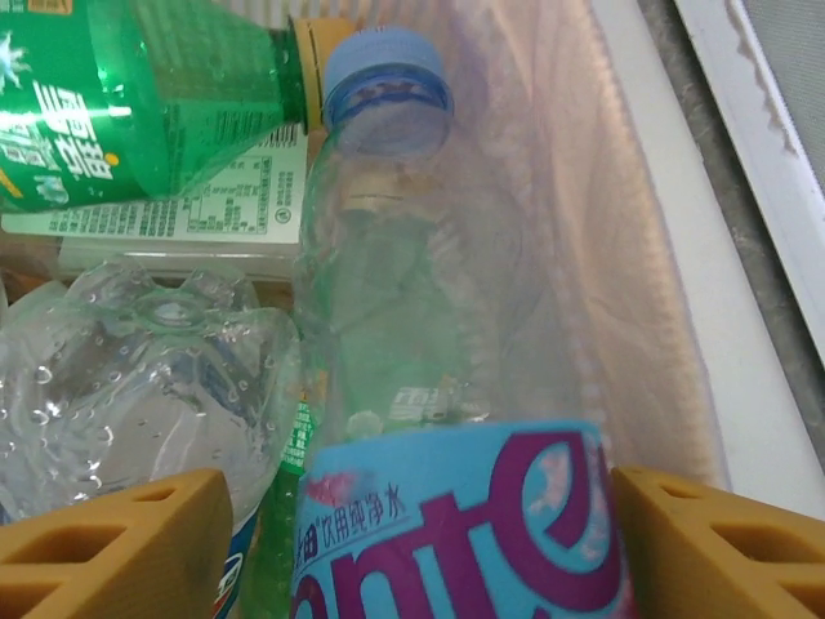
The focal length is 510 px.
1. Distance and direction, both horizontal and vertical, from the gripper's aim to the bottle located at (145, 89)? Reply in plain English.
Needs 63 mm left and 66 mm up to point at the bottle located at (145, 89).
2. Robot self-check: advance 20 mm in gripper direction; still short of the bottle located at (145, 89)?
Yes.
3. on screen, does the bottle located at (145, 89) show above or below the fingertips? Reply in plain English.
In the 2D image, the bottle located at (145, 89) is above the fingertips.
